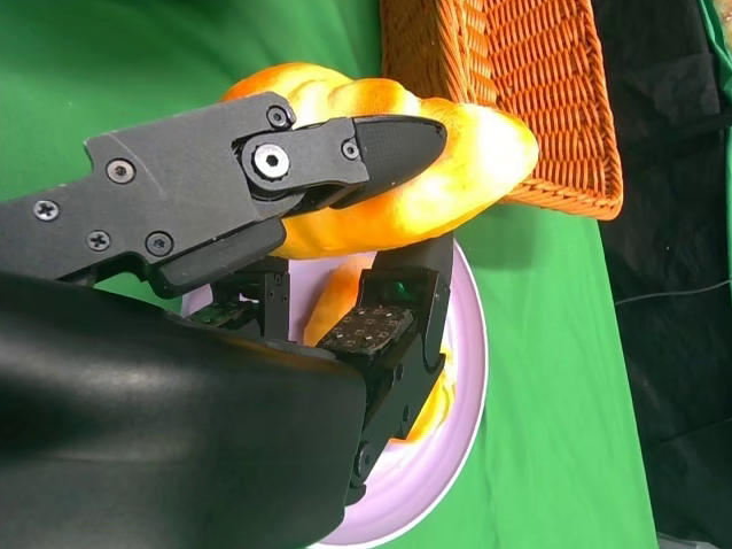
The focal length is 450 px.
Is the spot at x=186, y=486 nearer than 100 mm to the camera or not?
yes
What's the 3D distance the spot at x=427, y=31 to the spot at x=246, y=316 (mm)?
The distance is about 200 mm.
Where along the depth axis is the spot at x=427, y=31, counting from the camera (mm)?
Depth: 258 mm.
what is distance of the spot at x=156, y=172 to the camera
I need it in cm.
Maybe 9 cm.
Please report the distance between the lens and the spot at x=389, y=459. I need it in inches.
Close to 10 in.
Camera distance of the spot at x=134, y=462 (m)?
Estimated at 0.06 m.
